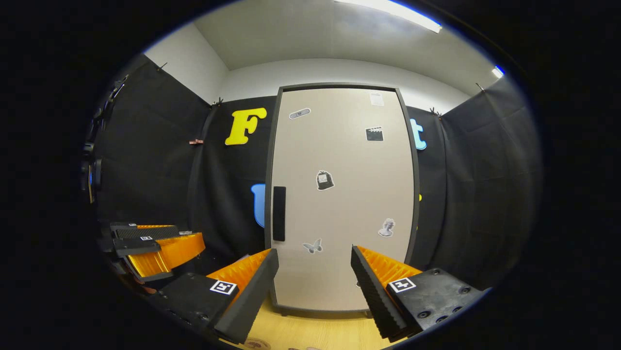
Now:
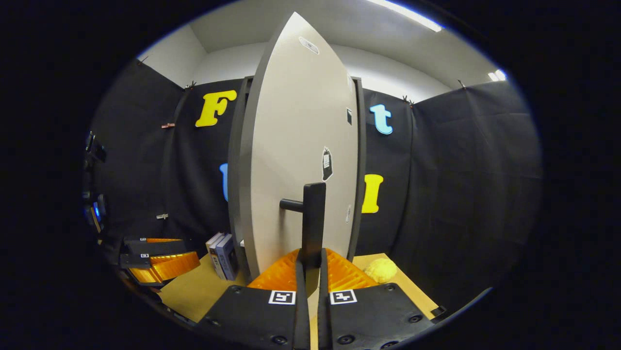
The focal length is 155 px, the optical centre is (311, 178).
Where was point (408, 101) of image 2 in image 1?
[436, 113]
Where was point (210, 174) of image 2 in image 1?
[240, 194]
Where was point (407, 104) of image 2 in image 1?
[436, 116]
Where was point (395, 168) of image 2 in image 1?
[432, 184]
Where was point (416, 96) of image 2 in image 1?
[442, 108]
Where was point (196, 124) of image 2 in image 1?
[225, 142]
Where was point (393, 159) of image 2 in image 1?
[429, 175]
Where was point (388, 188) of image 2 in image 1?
[427, 206]
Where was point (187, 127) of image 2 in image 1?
[216, 145]
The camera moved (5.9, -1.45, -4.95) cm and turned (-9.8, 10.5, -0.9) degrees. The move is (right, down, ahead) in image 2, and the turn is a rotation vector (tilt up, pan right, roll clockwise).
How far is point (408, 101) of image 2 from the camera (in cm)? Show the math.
Same point in image 1: (436, 113)
Lens distortion: too large to triangulate
Depth ≈ 106.9 cm
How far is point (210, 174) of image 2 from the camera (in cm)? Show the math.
Same point in image 1: (240, 194)
Lens distortion: too large to triangulate
Depth ≈ 85.8 cm
